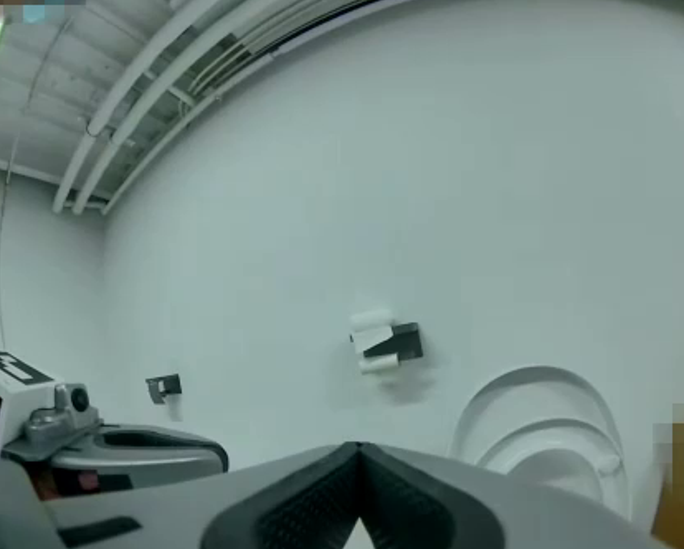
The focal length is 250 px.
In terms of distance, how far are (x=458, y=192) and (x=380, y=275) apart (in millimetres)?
328

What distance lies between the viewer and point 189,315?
1.04 m

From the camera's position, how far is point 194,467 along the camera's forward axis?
0.346ft

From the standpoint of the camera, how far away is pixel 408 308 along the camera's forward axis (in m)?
0.66

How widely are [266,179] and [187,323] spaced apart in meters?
0.72

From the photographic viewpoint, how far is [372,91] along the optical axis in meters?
0.86

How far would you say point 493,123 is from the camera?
661 millimetres

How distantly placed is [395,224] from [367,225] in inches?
3.40

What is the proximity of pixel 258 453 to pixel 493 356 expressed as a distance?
0.89 m

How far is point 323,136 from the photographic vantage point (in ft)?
2.97

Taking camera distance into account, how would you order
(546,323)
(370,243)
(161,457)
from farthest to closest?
(370,243)
(546,323)
(161,457)

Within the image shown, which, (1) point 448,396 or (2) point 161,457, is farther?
(1) point 448,396

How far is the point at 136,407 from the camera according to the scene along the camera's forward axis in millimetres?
1199

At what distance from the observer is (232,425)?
0.84 m

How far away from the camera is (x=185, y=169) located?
4.241 ft

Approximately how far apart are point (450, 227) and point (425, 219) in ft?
0.24

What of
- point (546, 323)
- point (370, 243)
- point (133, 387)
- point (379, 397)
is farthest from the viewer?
point (133, 387)

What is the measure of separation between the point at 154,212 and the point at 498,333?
6.073ft

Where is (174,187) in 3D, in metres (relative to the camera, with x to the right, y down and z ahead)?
(-0.972, -0.532, 1.313)

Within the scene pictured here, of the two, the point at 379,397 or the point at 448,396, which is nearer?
the point at 448,396

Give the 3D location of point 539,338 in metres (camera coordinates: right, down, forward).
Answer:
(0.499, 0.144, 0.505)

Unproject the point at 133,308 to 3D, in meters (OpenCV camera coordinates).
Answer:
(-1.331, 0.164, 1.326)

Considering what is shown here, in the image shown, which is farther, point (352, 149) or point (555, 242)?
point (352, 149)
